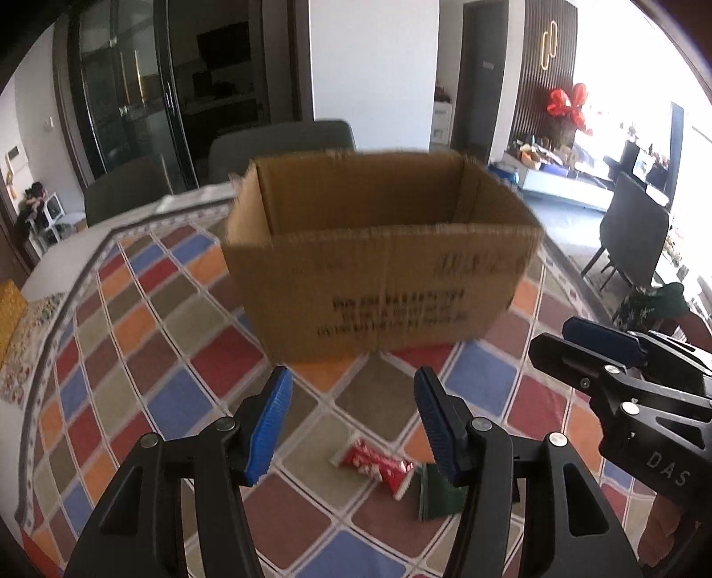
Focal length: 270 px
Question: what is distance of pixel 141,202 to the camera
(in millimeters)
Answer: Looks like 597 mm.

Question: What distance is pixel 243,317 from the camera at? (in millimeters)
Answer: Maybe 300 mm.

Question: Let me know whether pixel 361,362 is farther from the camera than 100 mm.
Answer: Yes

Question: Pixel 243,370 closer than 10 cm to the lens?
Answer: No

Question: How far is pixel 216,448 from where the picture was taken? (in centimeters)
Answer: Its depth is about 6.3 cm.

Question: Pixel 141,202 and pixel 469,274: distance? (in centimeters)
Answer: Close to 87.2 cm.

